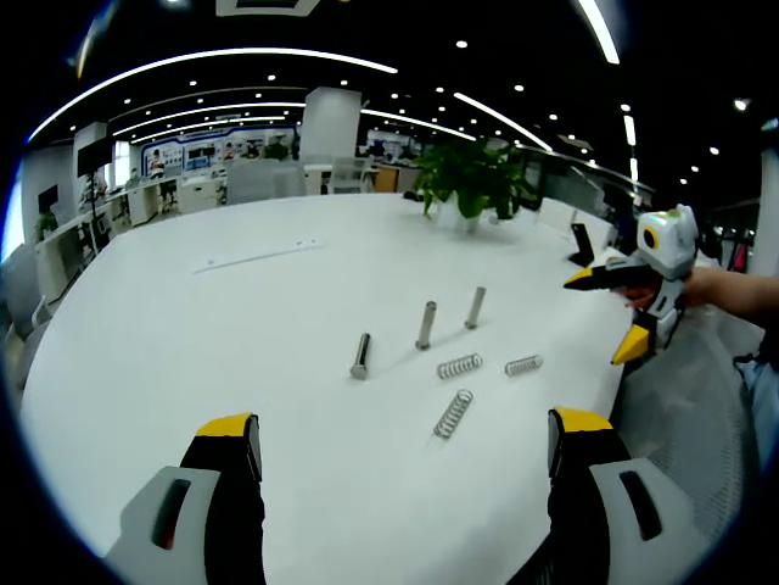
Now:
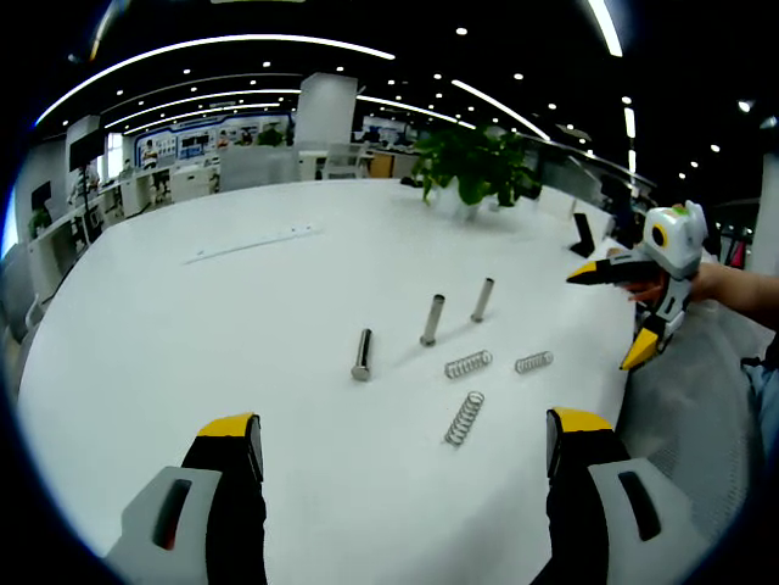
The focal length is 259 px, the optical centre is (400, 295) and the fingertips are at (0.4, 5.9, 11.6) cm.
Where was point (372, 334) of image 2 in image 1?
[371, 338]
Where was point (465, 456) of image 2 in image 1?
[454, 450]
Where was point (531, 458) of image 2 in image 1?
[520, 454]
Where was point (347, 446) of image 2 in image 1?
[342, 438]
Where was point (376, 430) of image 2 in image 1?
[371, 424]
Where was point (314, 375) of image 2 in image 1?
[313, 376]
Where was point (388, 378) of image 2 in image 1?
[384, 378]
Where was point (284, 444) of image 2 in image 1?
[282, 444]
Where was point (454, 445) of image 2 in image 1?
[443, 438]
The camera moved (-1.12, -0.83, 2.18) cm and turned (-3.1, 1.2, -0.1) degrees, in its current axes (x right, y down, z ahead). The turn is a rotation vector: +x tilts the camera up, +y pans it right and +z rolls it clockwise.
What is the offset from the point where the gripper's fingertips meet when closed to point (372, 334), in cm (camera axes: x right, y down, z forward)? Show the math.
Match in image 1: (371, 338)
Lens distortion: small
With the camera's turn undone = (371, 338) rotated by (3.1, -1.2, 0.1) degrees = (366, 324)
Parallax in y = 324 - 334 = -10 px
Pixels from centre = 324 - 295 = 29 px
Depth = (focal length * move down - pixels from centre * move ahead) / parallax = (259 * (-0.83) - 29 * 2.18) / (-10) = (-214.97 - 63.22) / (-10) = -278.19 / (-10) = 27.8 cm
Right of the camera = (x - centre x) * depth / focal length = (372 - 400) * 27.8 / 259 = -3.0 cm
Down from the camera = (y - centre y) * depth / focal length = (334 - 295) * 27.8 / 259 = 4.2 cm
From the fingertips = (right, down, depth) - fingertips = (-3.0, 4.2, 27.8) - (0.4, 5.9, 11.6) = (-3.4, -1.7, 16.2) cm
Between the fingers? no
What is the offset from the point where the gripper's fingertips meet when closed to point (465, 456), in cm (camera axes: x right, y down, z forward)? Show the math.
Match in image 1: (454, 450)
Lens distortion: too large to triangulate
Depth: about 17.1 cm
Right of the camera: about 5.1 cm
Down from the camera: about 12.7 cm
From the fingertips = (right, down, depth) - fingertips = (5.1, 12.7, 17.1) - (0.4, 5.9, 11.6) = (4.7, 6.8, 5.5) cm
Between the fingers? no
